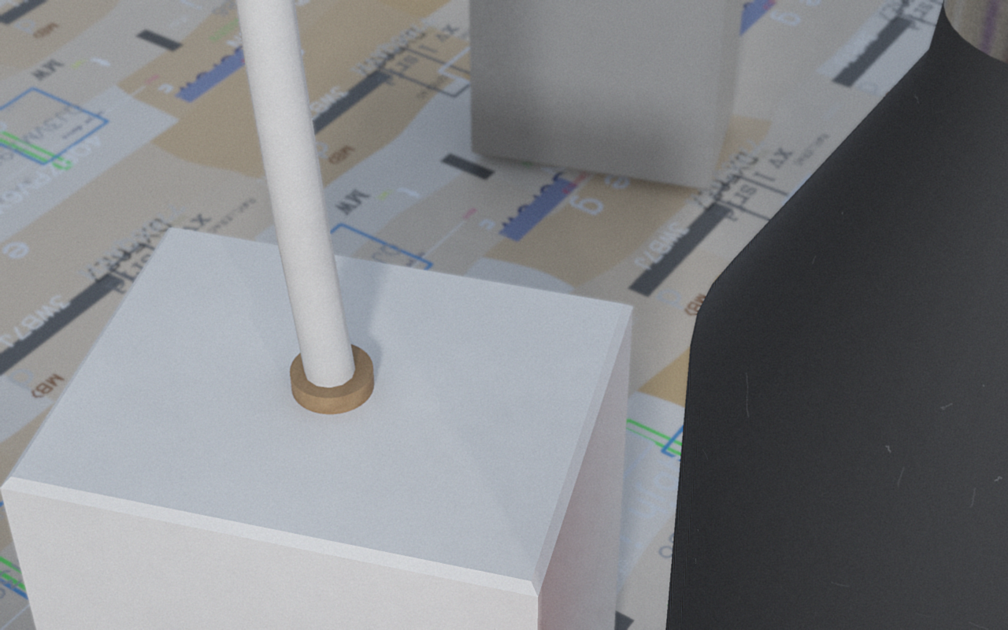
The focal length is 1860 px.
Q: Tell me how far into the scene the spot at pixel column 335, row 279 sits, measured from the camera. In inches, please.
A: approximately 15.5 in
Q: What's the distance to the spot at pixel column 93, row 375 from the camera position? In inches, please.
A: approximately 16.5 in
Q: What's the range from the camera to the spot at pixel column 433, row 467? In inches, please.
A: approximately 15.7 in
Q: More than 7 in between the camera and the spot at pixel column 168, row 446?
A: yes
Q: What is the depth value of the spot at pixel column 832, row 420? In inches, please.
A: approximately 10.0 in
